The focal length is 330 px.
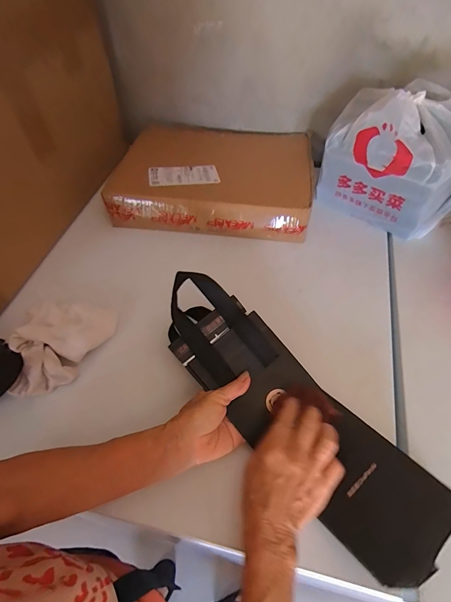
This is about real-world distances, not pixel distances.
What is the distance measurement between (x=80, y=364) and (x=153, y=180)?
0.36 m

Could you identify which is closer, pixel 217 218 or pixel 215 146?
pixel 217 218

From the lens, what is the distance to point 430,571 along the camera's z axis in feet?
0.91

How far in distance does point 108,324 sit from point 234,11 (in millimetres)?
644

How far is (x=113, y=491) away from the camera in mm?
308

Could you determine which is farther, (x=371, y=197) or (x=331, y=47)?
(x=331, y=47)

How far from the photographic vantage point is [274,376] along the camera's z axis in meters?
0.40

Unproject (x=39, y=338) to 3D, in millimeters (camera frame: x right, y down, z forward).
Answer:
(-249, 53, 446)

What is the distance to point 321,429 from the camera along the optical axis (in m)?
0.34

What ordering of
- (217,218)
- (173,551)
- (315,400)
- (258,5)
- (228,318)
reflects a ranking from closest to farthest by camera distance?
(315,400) < (228,318) < (217,218) < (258,5) < (173,551)

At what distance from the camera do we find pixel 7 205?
51.4 cm

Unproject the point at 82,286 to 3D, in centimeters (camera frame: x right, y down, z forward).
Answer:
(-23.4, -2.1, 55.4)

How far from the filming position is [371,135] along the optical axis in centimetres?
53.4

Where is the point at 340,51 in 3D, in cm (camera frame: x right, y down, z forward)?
(22.3, -47.3, 67.1)

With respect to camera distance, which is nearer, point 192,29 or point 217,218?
point 217,218

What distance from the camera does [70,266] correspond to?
595 mm

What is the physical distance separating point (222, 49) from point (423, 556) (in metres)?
0.90

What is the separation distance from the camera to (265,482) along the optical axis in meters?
0.30

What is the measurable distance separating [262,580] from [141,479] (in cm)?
13.9

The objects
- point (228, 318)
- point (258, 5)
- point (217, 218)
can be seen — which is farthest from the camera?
point (258, 5)

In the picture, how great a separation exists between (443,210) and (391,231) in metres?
0.09

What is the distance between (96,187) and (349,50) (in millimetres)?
559

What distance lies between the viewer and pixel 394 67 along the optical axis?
66.9 cm
